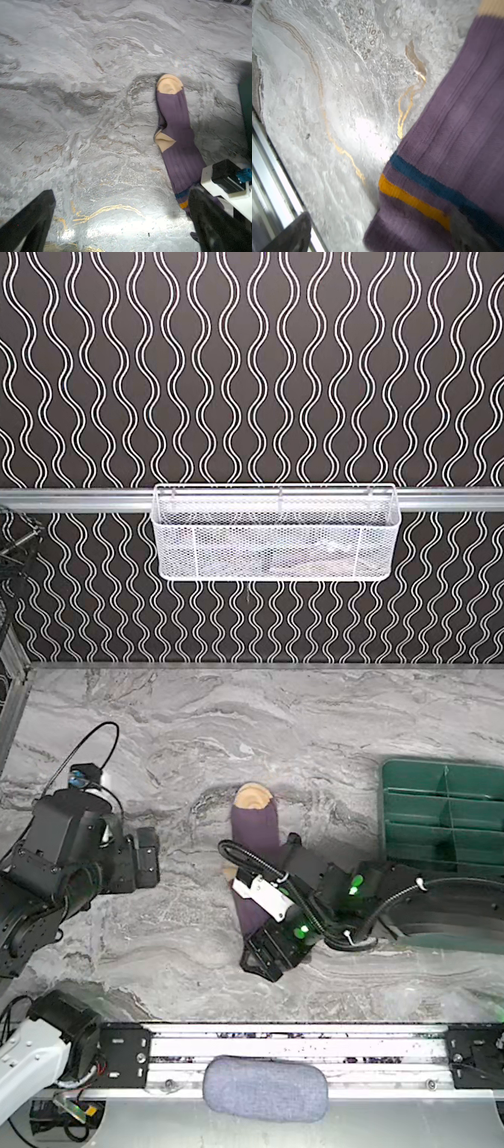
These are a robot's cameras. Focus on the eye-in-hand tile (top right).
Q: Does the ray from the fingers go within 1 cm of the cuff at <407, 232>? True or false?
A: false
Q: What is the remaining forward travel for the fingers to reach the cuff at <407, 232>, in centimetres?
A: roughly 0.7 cm
